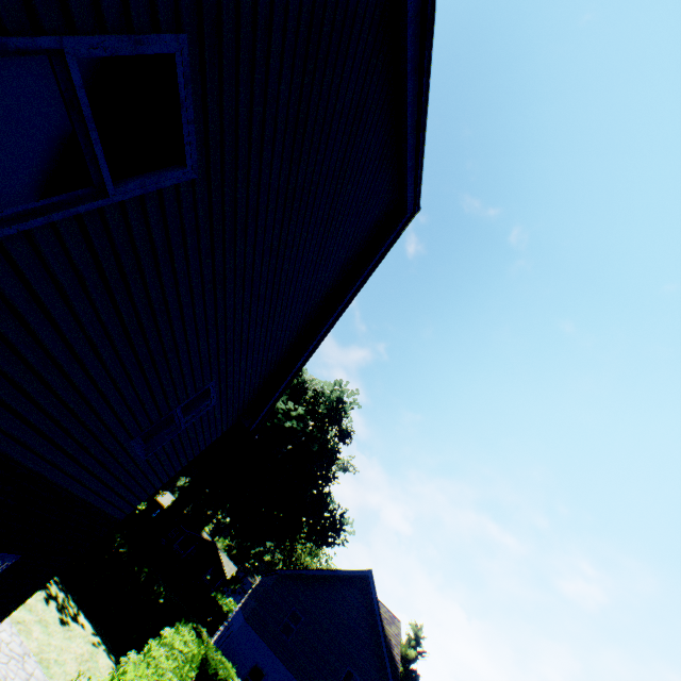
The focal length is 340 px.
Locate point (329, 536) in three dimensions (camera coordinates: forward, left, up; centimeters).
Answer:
(3681, 121, -2122)

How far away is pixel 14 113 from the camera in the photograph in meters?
9.37

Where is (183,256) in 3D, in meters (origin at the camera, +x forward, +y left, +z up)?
(3.66, 1.69, 0.90)

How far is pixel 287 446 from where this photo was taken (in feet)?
108

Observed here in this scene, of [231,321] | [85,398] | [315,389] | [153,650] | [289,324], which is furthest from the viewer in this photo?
[315,389]

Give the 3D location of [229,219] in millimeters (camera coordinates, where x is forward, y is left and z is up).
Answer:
(3828, 1250, 1358)

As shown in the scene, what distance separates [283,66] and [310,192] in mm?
1691

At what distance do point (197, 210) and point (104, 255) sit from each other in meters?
0.95

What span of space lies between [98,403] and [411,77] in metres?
5.44

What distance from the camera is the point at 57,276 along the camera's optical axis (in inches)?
107

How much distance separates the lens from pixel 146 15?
2090mm

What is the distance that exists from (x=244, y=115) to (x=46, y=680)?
13.9m

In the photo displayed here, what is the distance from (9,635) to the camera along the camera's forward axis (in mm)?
8828

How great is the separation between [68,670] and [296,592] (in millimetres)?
17149

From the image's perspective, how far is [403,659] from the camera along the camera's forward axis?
40781 mm

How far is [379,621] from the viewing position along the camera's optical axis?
24.1 meters

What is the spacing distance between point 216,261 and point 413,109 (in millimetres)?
3318

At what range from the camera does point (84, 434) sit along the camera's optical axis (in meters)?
4.34

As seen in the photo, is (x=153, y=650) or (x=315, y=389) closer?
(x=153, y=650)

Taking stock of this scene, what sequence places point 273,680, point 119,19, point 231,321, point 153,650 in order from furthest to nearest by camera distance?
point 273,680, point 153,650, point 231,321, point 119,19

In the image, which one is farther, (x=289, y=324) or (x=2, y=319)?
(x=289, y=324)

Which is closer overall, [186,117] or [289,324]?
[186,117]

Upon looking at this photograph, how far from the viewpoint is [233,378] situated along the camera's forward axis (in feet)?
22.8
